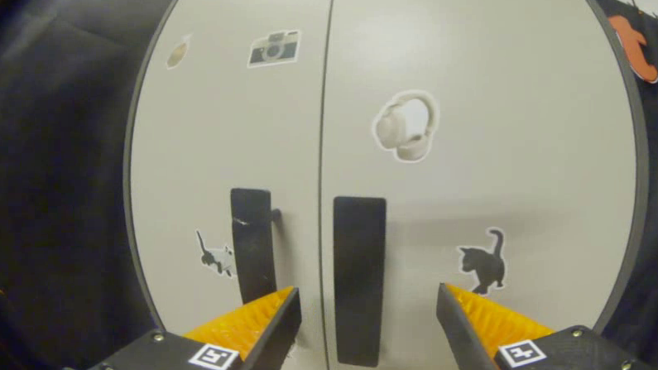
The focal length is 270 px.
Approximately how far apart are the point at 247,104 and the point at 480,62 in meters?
0.19

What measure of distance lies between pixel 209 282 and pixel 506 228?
0.28 meters

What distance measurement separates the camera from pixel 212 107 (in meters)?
0.23

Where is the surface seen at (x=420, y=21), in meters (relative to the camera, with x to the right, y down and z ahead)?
(0.068, -0.148, 0.165)

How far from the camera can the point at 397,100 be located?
17.5 centimetres

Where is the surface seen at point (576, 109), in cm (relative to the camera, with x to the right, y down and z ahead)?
(18.5, -6.6, 12.9)

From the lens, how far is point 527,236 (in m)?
0.15

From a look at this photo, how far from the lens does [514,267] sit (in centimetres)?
15.2

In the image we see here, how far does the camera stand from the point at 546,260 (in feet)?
0.47

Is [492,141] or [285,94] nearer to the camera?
[492,141]

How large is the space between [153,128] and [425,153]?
29.9cm

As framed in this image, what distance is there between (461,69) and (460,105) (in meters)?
0.03

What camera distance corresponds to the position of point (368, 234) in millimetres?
151

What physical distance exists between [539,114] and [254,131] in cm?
22.5

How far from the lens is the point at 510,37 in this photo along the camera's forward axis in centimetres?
14.2

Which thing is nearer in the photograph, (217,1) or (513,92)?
(513,92)

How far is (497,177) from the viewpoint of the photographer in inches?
6.09

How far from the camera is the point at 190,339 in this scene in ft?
0.26

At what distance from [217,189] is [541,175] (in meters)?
0.27

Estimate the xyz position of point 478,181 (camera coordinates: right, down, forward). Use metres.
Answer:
(0.101, -0.002, 0.159)
